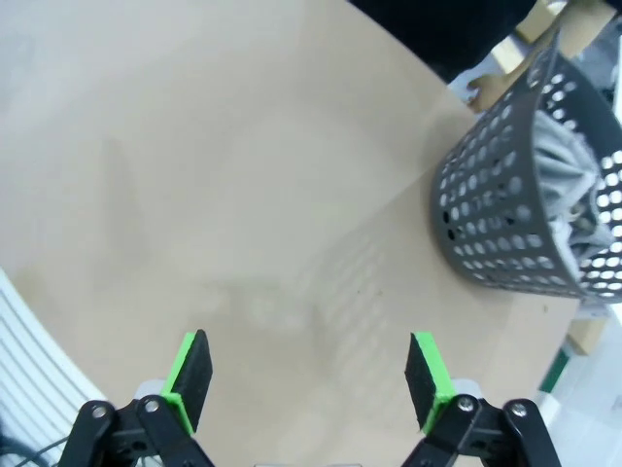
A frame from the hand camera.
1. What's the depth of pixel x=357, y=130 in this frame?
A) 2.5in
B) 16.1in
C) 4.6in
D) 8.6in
B
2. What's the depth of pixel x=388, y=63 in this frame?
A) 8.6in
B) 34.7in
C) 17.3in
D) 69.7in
C
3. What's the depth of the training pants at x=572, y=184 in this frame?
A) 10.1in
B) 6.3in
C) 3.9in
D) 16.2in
A
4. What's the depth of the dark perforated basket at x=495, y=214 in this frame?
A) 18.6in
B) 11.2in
B
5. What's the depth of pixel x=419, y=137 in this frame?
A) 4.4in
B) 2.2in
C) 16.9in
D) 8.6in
C
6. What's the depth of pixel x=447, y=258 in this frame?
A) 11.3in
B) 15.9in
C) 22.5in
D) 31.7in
B
